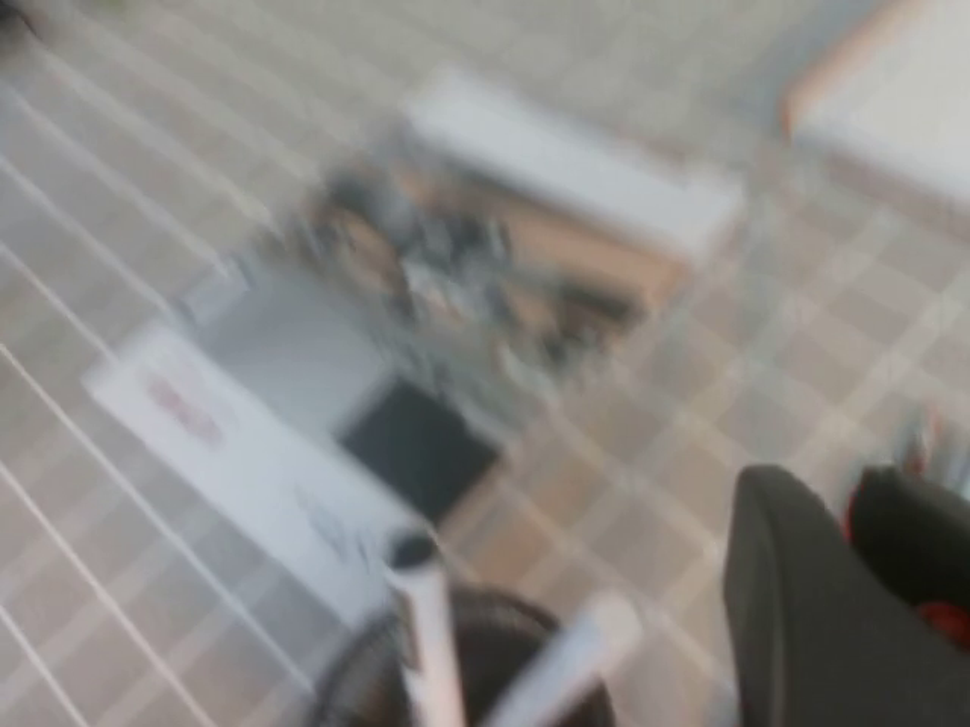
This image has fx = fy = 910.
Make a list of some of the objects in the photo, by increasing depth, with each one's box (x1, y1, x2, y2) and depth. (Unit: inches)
- white marker: [482, 592, 644, 727]; 9.1 in
- white marker with black cap: [386, 532, 465, 727]; 10.1 in
- white box: [88, 77, 744, 626]; 18.0 in

